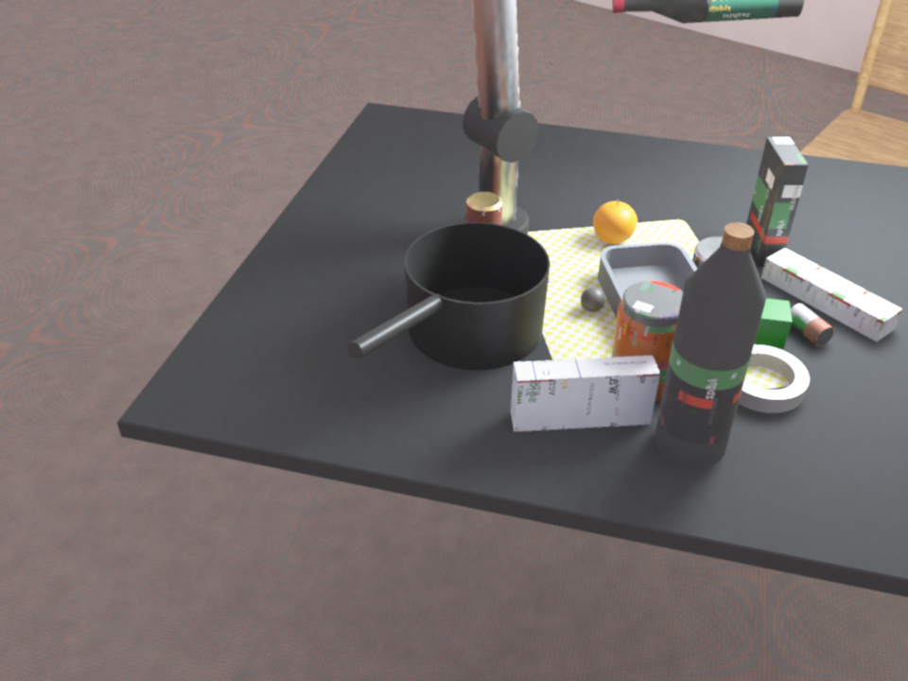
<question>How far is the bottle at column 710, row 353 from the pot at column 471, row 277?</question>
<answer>Roughly 1.6 ft.</answer>
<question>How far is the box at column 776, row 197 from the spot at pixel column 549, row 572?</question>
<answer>Roughly 3.3 ft.</answer>
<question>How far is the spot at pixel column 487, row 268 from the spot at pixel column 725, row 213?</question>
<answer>Roughly 1.6 ft.</answer>
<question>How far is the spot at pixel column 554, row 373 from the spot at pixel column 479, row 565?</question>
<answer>Roughly 3.3 ft.</answer>
